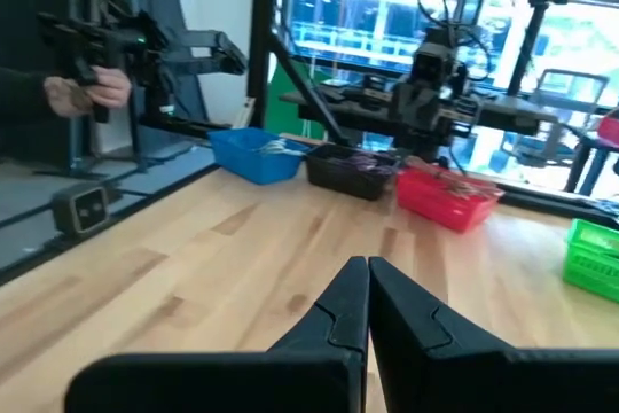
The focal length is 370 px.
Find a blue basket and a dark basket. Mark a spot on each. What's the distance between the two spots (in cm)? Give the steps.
Blue basket: pixel (264, 168), depth ≈ 61.6 cm
Dark basket: pixel (341, 178), depth ≈ 63.9 cm
Gap across the image ≈ 12.9 cm
Depth gap = 63.9 - 61.6 = 2.3 cm
Distance = √(gap across the image² + depth gap²) = √(12.9² + 2.3²) = 13.1 cm
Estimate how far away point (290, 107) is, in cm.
120.9
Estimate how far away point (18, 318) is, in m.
0.305
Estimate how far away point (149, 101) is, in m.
0.830
